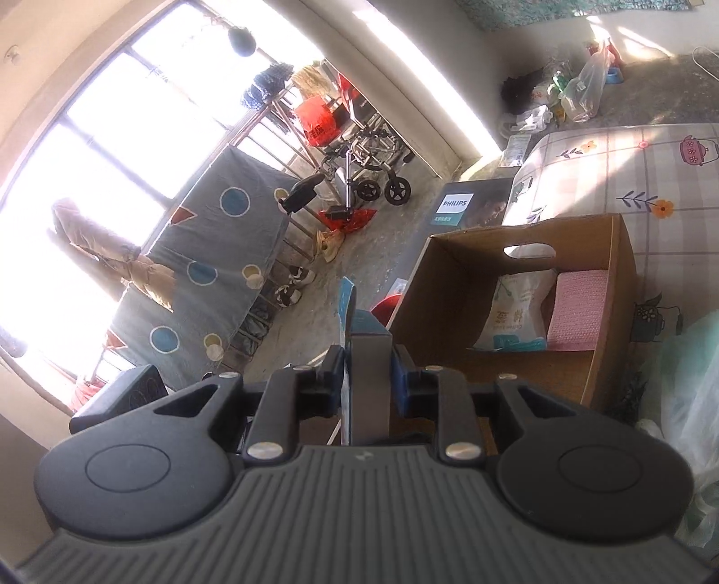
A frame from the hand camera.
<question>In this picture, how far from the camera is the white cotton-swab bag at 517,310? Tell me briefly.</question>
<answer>Depth: 18 inches.</answer>
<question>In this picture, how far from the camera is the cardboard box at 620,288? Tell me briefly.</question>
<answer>Depth: 11 inches.</answer>
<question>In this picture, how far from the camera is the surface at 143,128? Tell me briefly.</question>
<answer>Depth: 82 inches.</answer>
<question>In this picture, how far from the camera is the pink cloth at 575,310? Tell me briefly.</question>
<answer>Depth: 15 inches.</answer>
